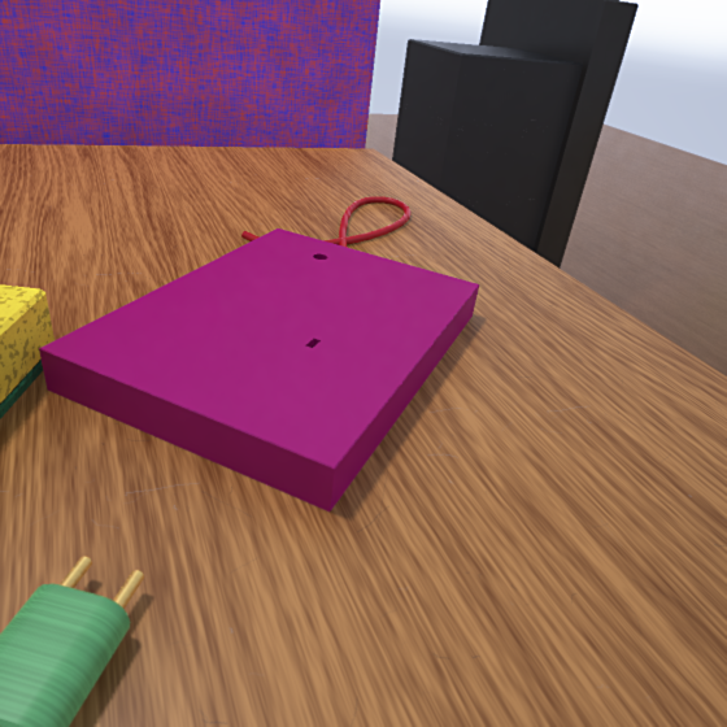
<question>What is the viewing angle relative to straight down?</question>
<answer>58°</answer>
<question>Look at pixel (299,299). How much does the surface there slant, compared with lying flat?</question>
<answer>0°</answer>
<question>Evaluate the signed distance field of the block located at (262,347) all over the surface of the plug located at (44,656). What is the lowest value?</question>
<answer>0.06m</answer>
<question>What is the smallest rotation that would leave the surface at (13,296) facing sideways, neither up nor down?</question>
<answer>90°</answer>
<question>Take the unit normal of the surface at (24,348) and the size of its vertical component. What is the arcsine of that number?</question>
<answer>0°</answer>
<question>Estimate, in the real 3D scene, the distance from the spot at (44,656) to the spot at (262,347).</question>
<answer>0.17m</answer>
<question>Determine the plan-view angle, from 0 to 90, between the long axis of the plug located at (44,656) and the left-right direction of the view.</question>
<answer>78°</answer>
